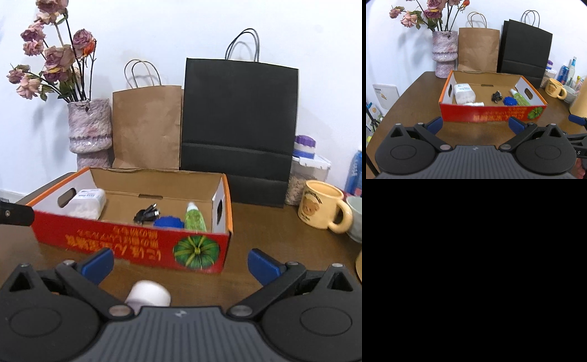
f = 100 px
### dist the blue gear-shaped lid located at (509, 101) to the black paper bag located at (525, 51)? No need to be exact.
263 millimeters

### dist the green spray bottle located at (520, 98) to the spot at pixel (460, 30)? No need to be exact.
428 millimeters

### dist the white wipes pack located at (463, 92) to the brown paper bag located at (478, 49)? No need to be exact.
255 millimeters

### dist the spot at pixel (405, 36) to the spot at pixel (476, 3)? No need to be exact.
482 millimeters

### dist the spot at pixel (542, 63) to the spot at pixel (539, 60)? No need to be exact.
25 millimeters

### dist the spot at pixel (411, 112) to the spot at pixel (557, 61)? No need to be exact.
882 millimeters

